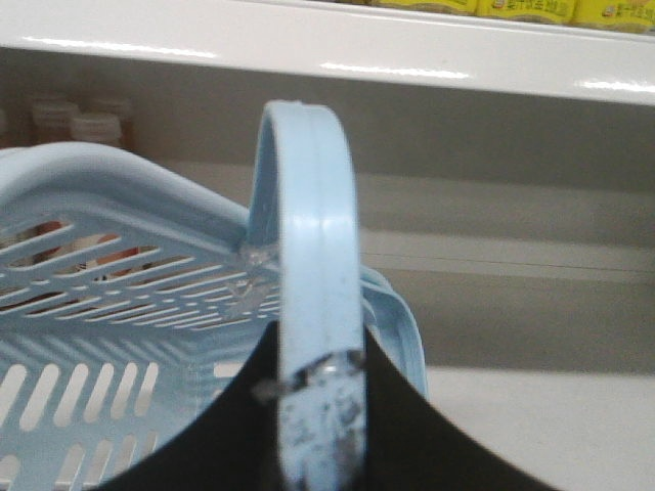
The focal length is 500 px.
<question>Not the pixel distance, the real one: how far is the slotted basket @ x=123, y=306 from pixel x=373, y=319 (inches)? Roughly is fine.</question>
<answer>The actual distance between the slotted basket @ x=123, y=306 and pixel x=373, y=319 is close to 5 inches.</answer>
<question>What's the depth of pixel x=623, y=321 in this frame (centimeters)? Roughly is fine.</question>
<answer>Pixel x=623, y=321 has a depth from the camera of 61 centimeters.</answer>
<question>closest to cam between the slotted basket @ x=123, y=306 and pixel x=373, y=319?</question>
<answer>Weighing the slotted basket @ x=123, y=306 against pixel x=373, y=319 for camera distance, the nearer is the slotted basket @ x=123, y=306.</answer>
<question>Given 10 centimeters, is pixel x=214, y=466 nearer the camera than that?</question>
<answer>yes</answer>
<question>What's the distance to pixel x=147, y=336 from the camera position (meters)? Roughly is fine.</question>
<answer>The camera sees pixel x=147, y=336 at a depth of 0.29 meters.</answer>
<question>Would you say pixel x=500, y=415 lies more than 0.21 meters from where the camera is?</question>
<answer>yes</answer>
